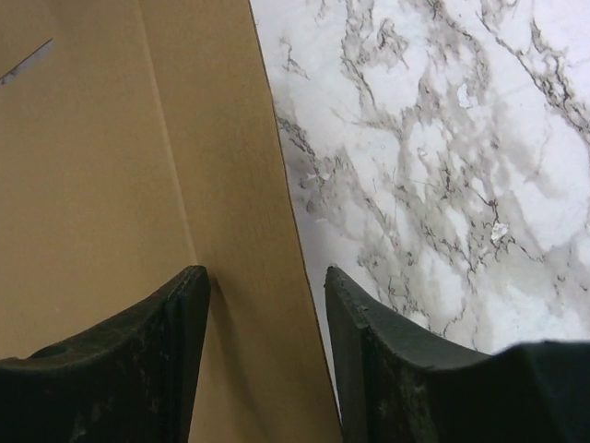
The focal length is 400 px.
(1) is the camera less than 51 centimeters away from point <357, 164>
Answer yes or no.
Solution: Yes.
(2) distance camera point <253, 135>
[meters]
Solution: About 0.136 meters.
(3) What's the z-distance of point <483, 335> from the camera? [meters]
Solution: That's 0.242 meters.
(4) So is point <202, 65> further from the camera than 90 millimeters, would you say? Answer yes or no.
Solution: Yes.
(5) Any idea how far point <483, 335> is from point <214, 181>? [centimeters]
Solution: Estimated: 19.1 centimeters.
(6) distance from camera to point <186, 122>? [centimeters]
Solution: 15.0 centimeters, roughly.
